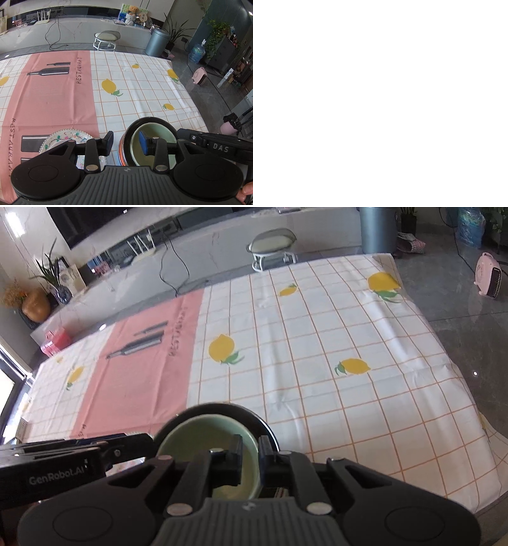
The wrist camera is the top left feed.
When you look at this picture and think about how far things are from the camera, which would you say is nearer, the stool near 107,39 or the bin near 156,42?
The stool

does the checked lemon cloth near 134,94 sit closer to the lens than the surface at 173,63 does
Yes

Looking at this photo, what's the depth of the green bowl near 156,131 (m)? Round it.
0.21m

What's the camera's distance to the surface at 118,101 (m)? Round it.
0.35m

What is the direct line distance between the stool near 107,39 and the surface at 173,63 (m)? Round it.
1.03m

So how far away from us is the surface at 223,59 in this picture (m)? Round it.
2.03m

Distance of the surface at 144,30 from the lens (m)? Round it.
1.38m

